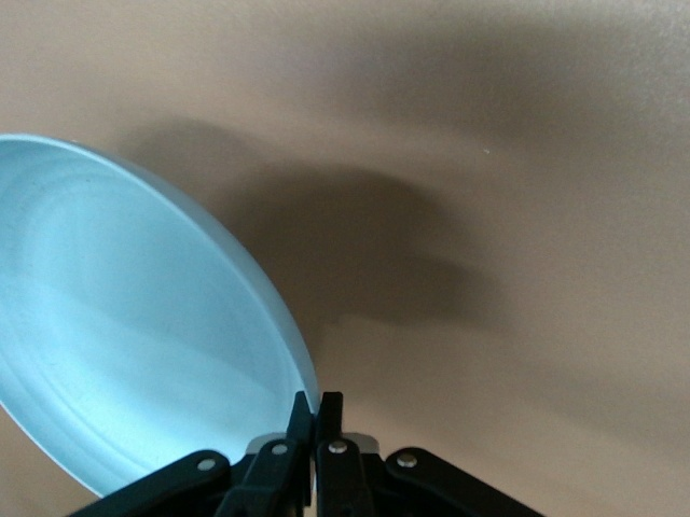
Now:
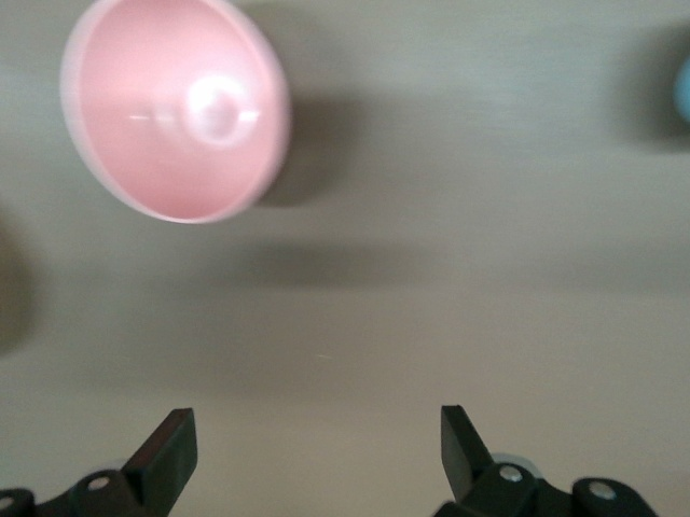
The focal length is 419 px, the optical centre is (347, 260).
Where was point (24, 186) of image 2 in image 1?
out of view
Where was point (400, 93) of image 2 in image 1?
out of view
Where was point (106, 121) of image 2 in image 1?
out of view
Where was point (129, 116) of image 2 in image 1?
out of view
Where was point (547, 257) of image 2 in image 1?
[344, 32]
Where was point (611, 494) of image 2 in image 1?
on the gripper
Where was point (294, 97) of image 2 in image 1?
out of view
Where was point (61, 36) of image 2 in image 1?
out of view
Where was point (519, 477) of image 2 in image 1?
on the gripper
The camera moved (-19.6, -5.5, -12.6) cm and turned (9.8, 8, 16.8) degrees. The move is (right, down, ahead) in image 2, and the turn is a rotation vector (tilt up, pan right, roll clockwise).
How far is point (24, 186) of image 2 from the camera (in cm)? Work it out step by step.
In image 1: out of view, so can't triangulate
Depth by eye: about 35.5 cm
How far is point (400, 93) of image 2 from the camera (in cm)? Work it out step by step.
In image 1: out of view, so can't triangulate
Depth by eye: about 28.6 cm
